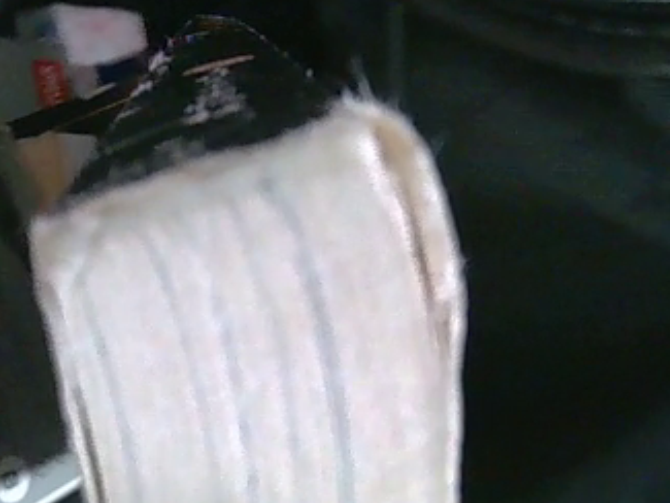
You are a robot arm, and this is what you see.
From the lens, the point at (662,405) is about 7.9 in away.
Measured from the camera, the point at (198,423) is 1.8 in away.
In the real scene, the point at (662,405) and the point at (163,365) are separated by 7.2 in, point to point.
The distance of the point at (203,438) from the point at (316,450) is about 0.3 in.
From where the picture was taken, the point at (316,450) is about 1.9 in away.
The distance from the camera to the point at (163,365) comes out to 1.8 in.
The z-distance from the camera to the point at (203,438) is 1.8 in.
